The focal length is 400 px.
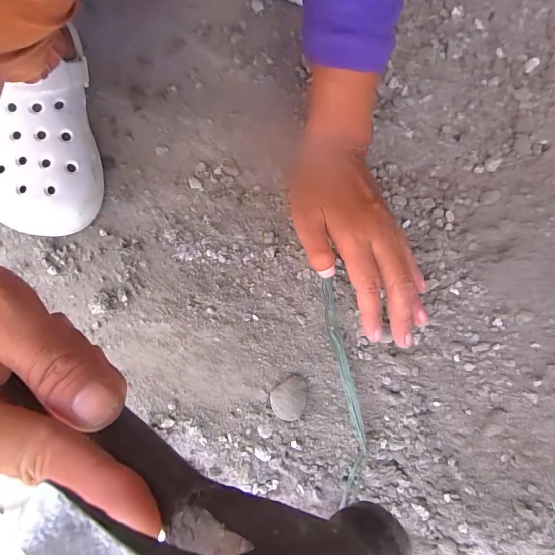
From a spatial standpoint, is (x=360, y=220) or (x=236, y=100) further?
(x=236, y=100)

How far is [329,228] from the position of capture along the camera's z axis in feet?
0.970

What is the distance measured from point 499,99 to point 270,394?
0.390 m

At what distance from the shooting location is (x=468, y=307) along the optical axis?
34.0 centimetres

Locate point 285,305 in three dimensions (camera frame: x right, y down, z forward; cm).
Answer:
(0.8, 2.5, 36.3)

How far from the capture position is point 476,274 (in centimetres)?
34.6

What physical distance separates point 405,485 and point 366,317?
0.148m

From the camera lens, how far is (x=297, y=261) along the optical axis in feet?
1.219

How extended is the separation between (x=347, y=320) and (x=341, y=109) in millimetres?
173

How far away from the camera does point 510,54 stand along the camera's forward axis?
1.445ft

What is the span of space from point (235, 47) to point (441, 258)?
31.4 cm

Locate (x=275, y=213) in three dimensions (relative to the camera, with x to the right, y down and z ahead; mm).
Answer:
(-2, -61, 386)

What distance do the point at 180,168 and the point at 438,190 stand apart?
10.03 inches

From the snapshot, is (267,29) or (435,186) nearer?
(435,186)

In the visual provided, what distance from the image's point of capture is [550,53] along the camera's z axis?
16.98 inches

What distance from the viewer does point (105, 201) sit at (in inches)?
14.97

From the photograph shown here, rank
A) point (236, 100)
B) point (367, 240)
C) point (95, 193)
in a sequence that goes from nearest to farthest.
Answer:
point (367, 240) → point (95, 193) → point (236, 100)

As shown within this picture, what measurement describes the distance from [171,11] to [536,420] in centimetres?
54.0

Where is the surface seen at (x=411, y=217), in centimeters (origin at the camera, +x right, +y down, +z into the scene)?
(12.7, -5.7, 38.1)

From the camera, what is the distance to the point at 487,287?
1.117 ft

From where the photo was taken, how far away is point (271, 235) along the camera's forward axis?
37.6cm

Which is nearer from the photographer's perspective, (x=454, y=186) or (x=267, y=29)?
(x=454, y=186)

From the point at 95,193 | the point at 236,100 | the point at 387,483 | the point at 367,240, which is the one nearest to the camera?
the point at 367,240
